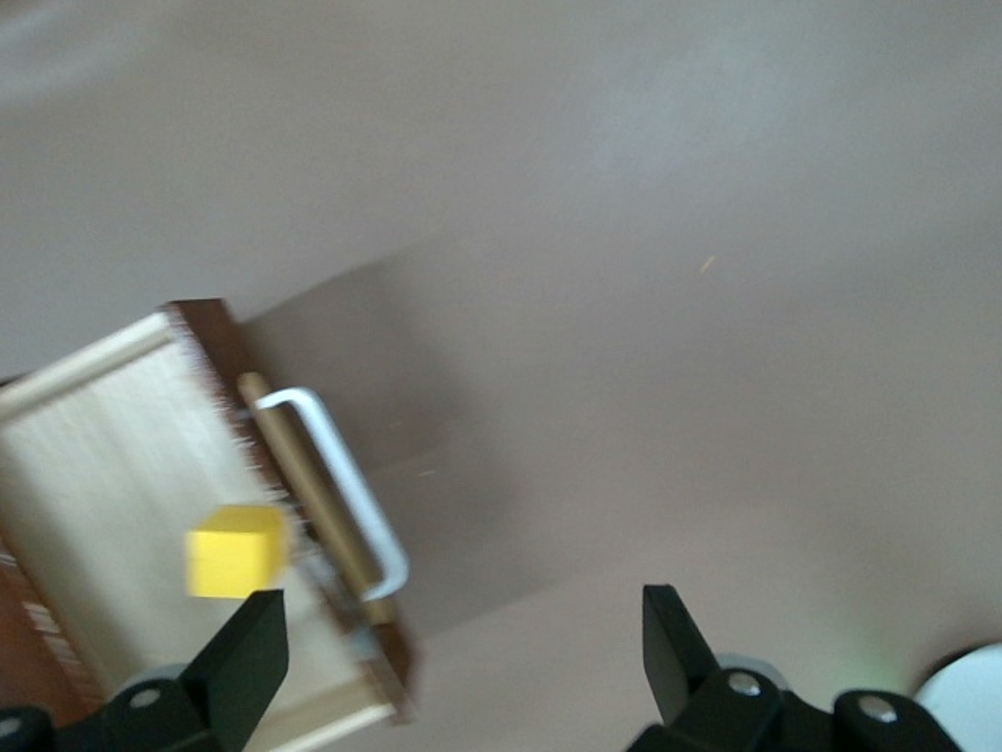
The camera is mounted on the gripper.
Give your best guess for how wide the block is. Answer in inches. Tell me briefly. -> 2.8 inches
Measure the drawer at pixel (93, 470) to the block at pixel (237, 552), straight line. Answer in inches. Answer in a sentence. -> The distance is about 5.5 inches.
